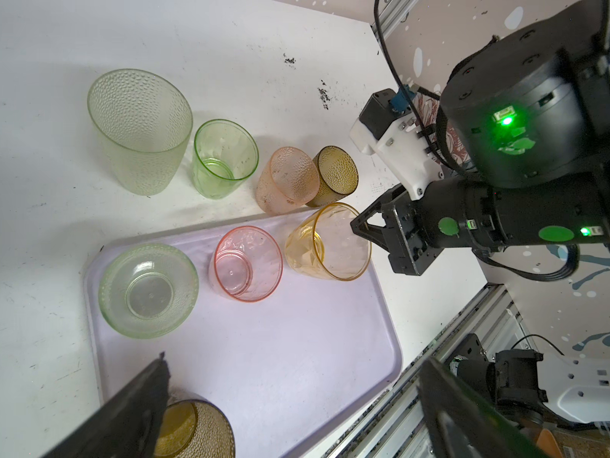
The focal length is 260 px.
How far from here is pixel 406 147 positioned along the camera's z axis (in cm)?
22.8

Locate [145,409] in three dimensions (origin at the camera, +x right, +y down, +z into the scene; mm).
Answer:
(-50, 52, 79)

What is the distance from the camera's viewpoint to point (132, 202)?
292mm

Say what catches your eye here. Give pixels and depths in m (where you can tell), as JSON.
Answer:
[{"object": "pink glass", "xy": [247, 264]}, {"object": "tall pale green glass", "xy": [138, 131]}, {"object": "tray", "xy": [286, 357], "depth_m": 0.336}, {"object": "low pale green glass", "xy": [148, 289]}]

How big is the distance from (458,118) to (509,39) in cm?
5.1

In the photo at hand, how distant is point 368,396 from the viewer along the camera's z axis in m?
0.381

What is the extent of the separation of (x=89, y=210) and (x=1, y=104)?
133 mm

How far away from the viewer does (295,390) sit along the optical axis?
13.03 inches

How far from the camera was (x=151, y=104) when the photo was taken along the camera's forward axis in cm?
24.1

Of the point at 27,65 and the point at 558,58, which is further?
the point at 27,65

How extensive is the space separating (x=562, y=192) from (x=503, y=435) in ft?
0.488

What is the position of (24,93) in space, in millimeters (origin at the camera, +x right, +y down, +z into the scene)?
(-306, -138, 263)

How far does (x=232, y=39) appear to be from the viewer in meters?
0.436

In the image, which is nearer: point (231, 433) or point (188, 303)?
point (231, 433)

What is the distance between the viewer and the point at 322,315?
381mm

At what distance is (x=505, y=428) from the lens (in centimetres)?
6.7

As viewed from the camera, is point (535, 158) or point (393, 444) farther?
point (393, 444)

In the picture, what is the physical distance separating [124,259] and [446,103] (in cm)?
25.8
